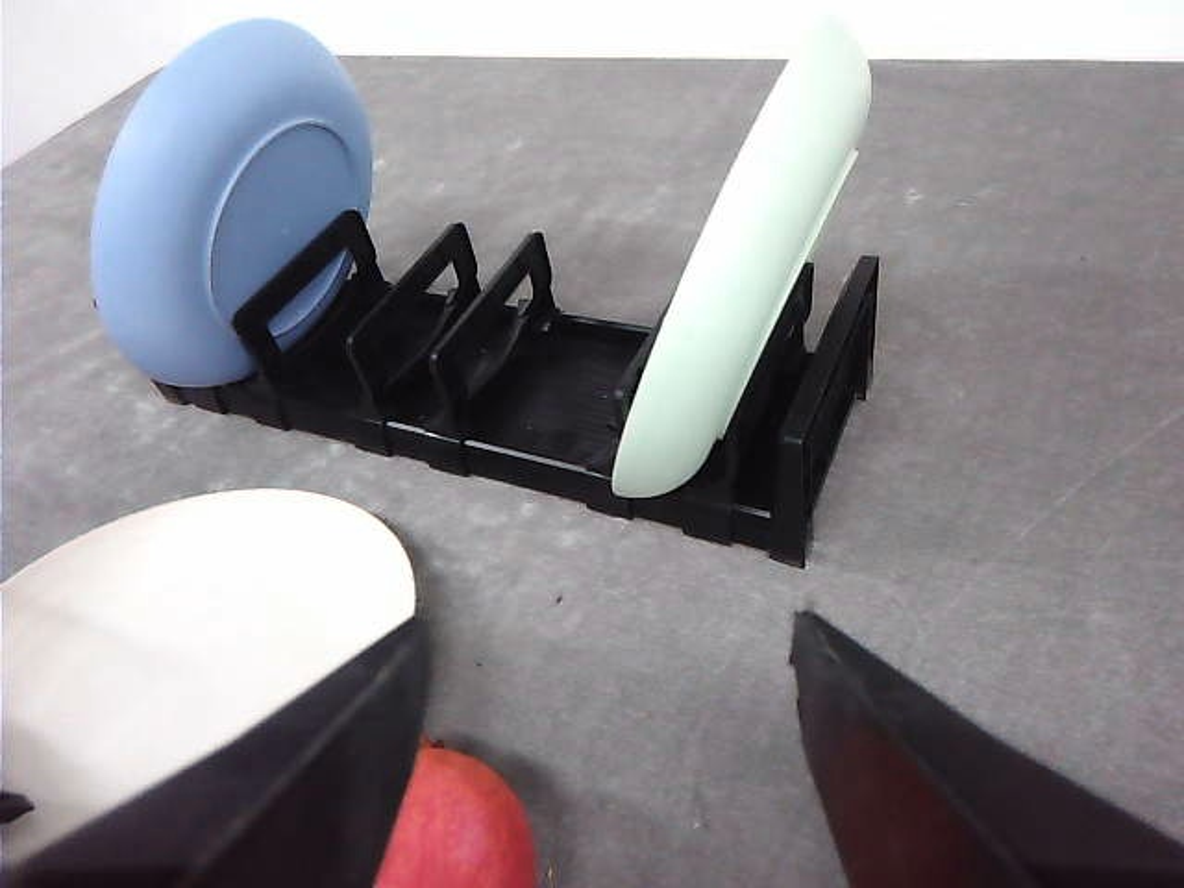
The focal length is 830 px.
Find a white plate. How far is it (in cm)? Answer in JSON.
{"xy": [796, 158], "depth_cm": 24.9}
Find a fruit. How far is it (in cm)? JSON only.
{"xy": [463, 827], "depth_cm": 24.4}
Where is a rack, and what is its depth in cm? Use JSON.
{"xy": [470, 380], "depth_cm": 43.0}
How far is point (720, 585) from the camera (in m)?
0.359
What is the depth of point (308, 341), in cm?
48.8
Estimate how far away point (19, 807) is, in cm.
33.5
